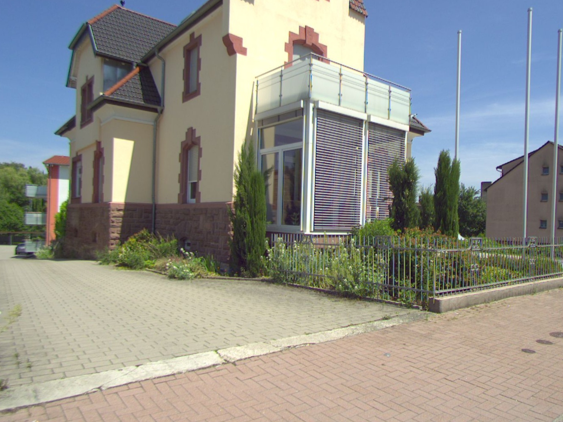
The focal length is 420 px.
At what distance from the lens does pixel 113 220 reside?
1695cm

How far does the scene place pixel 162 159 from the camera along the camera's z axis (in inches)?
694

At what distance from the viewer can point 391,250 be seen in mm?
8188

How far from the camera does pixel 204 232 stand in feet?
46.4

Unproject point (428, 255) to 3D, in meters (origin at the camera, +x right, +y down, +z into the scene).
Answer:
(2.70, 0.79, 7.54)

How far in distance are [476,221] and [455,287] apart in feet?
232

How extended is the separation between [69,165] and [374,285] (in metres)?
21.0

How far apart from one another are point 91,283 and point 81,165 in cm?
1287

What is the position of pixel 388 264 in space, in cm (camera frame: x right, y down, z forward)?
(213, 104, 828)

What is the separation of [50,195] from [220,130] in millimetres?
42413

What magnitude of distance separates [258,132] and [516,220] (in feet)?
138

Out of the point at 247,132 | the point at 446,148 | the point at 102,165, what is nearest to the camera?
the point at 446,148

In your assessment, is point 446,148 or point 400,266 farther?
point 446,148

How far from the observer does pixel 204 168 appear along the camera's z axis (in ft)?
47.5

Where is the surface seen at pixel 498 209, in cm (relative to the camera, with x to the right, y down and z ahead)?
(2501, -20, 4703)

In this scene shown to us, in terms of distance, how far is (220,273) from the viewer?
38.7 ft

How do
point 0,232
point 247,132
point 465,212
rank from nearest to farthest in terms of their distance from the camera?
point 247,132
point 465,212
point 0,232

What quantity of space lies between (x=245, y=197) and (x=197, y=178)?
3.83 m

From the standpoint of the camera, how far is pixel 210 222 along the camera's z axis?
1375 cm

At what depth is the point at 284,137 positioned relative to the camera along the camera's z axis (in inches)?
550

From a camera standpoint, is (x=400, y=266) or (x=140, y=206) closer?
(x=400, y=266)

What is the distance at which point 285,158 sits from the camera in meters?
12.1
